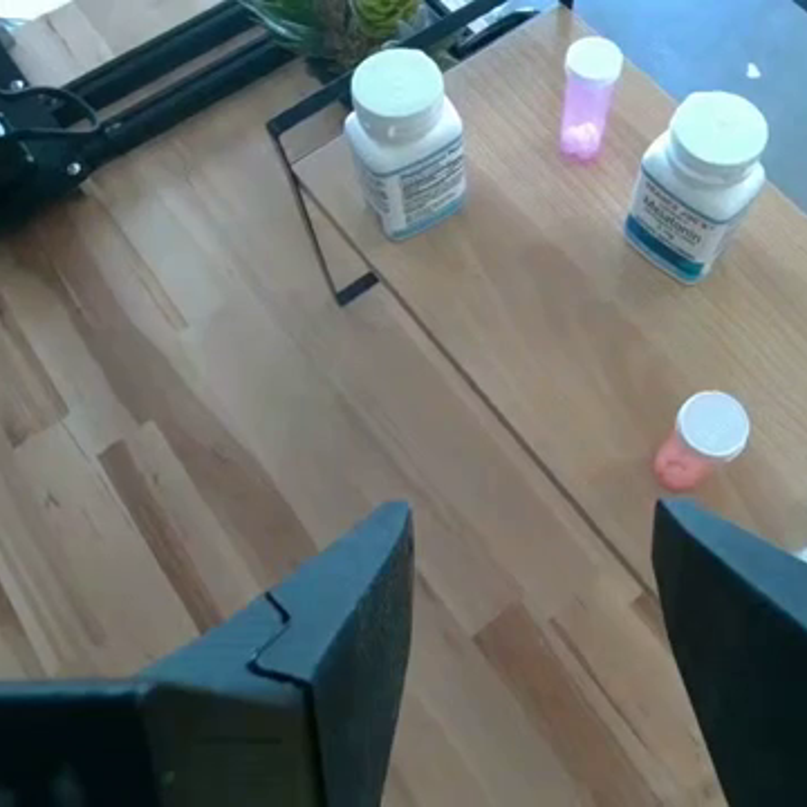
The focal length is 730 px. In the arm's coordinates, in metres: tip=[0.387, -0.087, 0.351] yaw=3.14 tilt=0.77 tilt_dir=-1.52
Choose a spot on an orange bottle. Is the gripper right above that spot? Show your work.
Orange bottle: at (707, 438)
Where the gripper would land: (523, 676)
Offset right in the picture: about 0.069 m
Offset up in the picture: about 0.072 m
Picture right, in the arm's axes = (cos(yaw), sin(yaw)) = (cos(3.14), sin(3.14)) = (-1.000, 0.002)
Picture up, in the arm's axes = (-sin(yaw), cos(yaw)) = (-0.002, -1.000)
Move = offset right * picture right + offset up * picture up = 0.069 * (-1.000, 0.002) + 0.072 * (-0.002, -1.000) = (-0.069, -0.072) m
Goal = tip + move = (0.387, -0.087) + (-0.069, -0.072) = (0.318, -0.159) m
Length of the move = sqrt((-0.069)^2 + (-0.072)^2) = 0.100 m
Lined up (within 0.02 m)? 0.100 >= 0.02, so no
